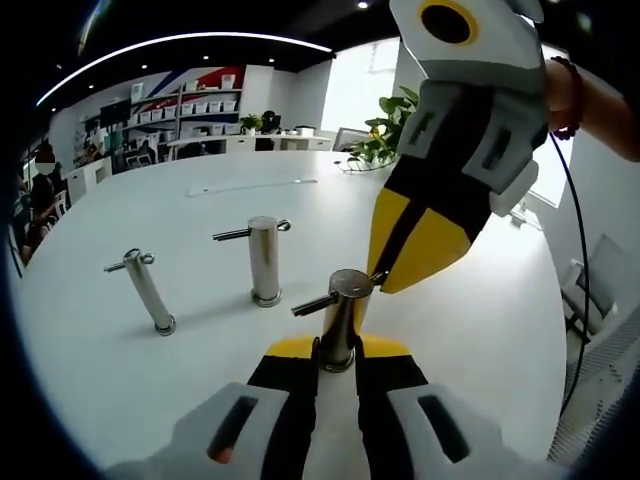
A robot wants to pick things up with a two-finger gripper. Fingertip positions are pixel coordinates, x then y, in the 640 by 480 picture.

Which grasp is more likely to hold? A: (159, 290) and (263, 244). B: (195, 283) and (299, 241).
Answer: B

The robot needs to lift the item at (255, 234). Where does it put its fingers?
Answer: [[223, 248], [306, 279]]

